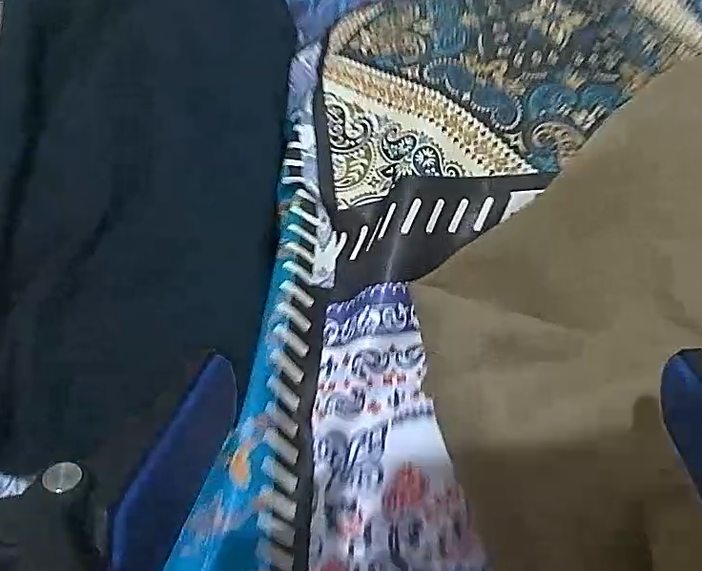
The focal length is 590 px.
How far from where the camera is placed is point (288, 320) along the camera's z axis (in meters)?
0.225

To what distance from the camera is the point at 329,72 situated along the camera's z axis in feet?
0.871

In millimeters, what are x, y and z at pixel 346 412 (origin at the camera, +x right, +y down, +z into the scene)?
(-2, 45, 206)

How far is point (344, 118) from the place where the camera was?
0.835ft

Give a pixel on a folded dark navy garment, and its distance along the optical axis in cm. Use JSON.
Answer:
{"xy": [103, 194], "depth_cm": 29.3}

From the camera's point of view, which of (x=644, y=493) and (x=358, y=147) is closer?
(x=644, y=493)

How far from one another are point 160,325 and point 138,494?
0.200 meters

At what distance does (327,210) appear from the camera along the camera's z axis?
0.243 metres

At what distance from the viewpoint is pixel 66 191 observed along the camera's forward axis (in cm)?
29.0

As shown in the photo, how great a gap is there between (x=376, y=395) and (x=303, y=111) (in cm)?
13.7

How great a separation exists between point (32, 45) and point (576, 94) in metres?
0.299

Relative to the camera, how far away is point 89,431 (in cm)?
27.0

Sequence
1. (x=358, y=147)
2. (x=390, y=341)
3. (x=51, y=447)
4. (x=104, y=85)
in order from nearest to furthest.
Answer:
(x=390, y=341)
(x=358, y=147)
(x=51, y=447)
(x=104, y=85)

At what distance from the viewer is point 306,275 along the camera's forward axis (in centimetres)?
23.6

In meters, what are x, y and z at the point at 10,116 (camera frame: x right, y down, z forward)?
(-0.198, -0.085, 0.284)

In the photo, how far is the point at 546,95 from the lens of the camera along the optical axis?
9.15 inches

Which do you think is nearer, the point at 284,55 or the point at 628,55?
the point at 628,55

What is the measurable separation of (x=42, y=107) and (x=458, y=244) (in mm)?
246
